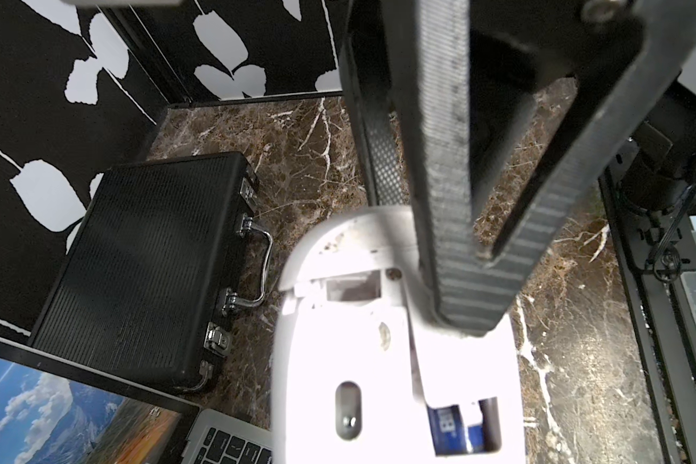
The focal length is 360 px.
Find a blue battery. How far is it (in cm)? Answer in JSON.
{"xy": [454, 437], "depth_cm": 7.7}
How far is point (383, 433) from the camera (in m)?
0.08
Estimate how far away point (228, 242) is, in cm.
43.5
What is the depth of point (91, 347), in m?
0.38
